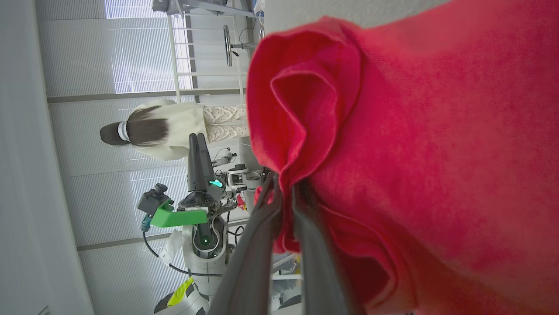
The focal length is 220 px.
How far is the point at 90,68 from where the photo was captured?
2.139 meters

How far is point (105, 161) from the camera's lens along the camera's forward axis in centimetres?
221.4

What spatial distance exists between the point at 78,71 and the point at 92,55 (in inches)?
8.82

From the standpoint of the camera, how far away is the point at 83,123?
7.043 ft

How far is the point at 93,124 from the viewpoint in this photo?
7.111 feet

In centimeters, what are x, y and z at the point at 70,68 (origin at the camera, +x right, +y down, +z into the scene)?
(-213.0, -88.9, 209.1)

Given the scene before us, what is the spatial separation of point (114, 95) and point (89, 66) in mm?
372

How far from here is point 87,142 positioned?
2165mm

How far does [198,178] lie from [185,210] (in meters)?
0.050

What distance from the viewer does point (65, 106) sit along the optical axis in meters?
2.089

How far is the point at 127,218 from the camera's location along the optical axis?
7.615ft

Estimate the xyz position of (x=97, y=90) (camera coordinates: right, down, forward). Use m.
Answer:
(-1.887, -0.682, 2.168)

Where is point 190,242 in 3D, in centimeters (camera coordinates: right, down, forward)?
(-14.4, 13.9, 34.5)

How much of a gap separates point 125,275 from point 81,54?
244.0cm

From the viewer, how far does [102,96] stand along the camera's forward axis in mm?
2174

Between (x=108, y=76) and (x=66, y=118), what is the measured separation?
1.976 ft

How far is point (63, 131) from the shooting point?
6.866 feet
